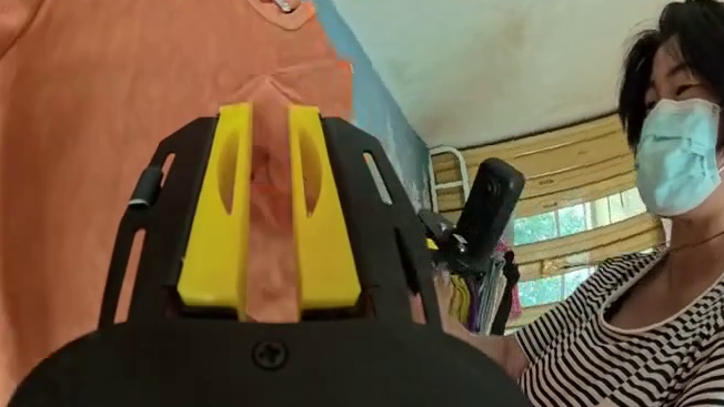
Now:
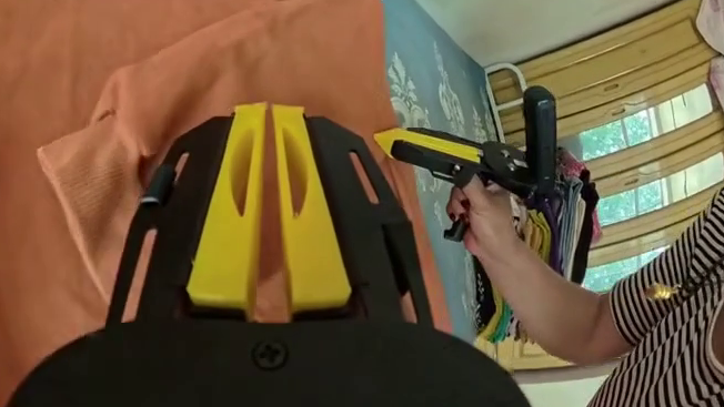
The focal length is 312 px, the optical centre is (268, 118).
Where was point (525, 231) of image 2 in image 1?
[446, 292]
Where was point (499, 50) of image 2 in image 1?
[445, 134]
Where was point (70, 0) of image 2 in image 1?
[139, 13]
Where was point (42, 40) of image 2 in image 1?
[116, 38]
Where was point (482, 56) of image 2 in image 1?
[429, 137]
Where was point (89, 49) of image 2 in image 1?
[147, 56]
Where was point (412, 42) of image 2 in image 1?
[370, 112]
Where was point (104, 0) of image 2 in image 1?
[162, 22]
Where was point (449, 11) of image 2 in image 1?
[407, 91]
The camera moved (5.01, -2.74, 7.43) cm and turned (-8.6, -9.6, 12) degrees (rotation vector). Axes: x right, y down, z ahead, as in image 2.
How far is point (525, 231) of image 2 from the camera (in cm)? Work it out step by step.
In image 1: (446, 292)
Lens distortion: too large to triangulate
Estimated depth ≈ 63.1 cm
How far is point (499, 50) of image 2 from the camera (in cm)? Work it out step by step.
In image 1: (445, 134)
Lens distortion: too large to triangulate
Estimated depth ≈ 140.4 cm
